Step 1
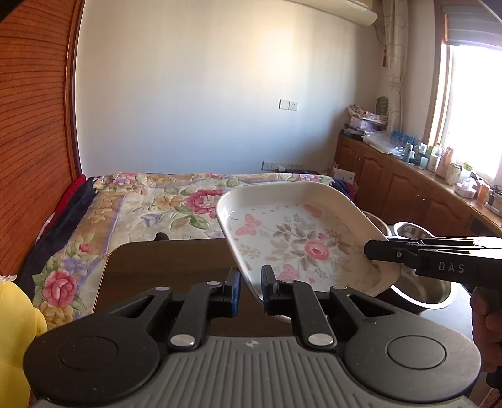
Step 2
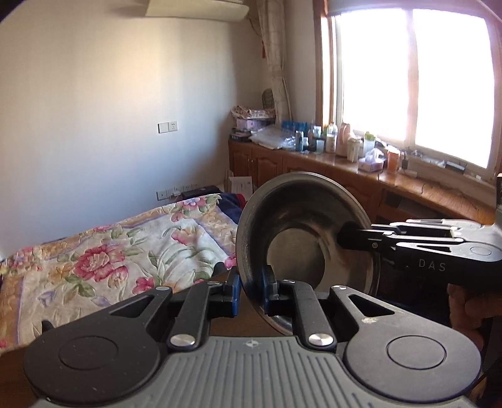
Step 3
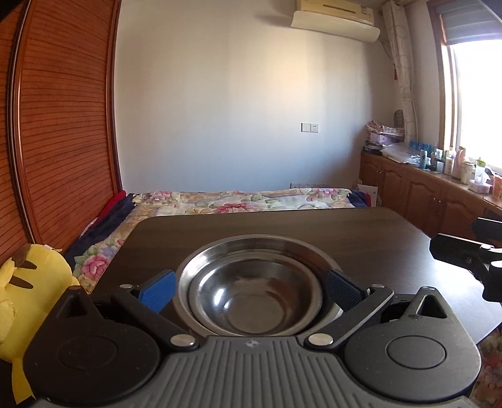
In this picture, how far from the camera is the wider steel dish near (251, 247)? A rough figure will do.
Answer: 28 cm
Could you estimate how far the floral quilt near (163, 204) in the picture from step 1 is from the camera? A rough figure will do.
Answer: 100 cm
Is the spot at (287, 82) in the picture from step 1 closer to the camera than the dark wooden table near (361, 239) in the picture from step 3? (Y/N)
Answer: N
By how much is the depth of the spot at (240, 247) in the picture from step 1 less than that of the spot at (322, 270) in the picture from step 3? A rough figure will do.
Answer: 6 cm
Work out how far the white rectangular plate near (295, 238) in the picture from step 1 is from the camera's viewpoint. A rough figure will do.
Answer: 20 cm
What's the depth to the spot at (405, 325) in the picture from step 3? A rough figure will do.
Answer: 6 cm
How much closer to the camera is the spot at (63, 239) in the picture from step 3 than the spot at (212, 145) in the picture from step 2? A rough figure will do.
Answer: 136 cm
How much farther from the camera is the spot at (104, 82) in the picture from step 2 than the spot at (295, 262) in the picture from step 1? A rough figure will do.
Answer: 110 cm
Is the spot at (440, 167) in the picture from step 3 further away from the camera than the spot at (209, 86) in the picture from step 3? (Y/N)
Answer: N
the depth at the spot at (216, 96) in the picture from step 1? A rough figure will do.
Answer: 171 cm
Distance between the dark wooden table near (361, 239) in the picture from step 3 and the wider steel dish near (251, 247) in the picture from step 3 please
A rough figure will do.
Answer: 28 cm
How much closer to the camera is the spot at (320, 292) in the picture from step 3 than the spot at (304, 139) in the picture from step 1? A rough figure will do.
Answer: 184 cm
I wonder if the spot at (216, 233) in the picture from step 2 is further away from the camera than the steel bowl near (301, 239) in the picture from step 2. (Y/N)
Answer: Y
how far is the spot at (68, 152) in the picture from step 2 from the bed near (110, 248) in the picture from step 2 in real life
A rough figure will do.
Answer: 107 cm
